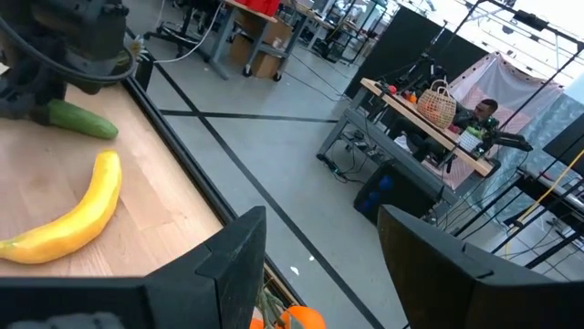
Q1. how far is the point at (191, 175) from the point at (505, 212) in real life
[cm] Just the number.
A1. 304.0

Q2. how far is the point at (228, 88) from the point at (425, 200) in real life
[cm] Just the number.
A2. 212.0

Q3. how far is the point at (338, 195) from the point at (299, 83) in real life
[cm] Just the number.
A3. 249.5

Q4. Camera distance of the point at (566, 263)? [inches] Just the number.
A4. 126.8

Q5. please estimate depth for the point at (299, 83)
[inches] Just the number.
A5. 175.7

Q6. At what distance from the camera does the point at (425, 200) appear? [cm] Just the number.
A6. 212.1

